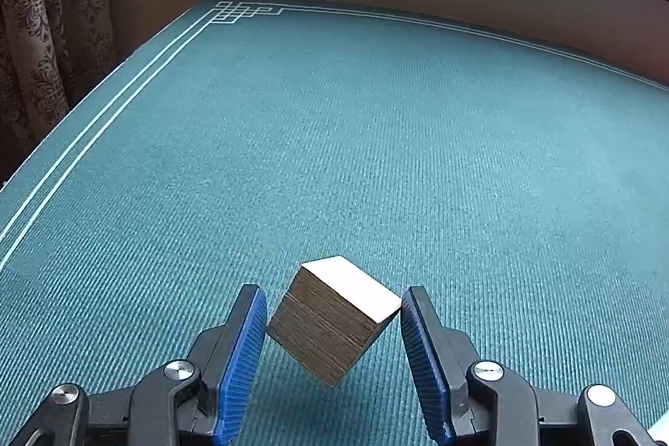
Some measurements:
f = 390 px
Of the teal tablecloth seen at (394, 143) and the wooden block, the lower depth value goes to the wooden block.
The vector from the teal tablecloth to the wooden block seen at (333, 322) has a length of 6 inches.
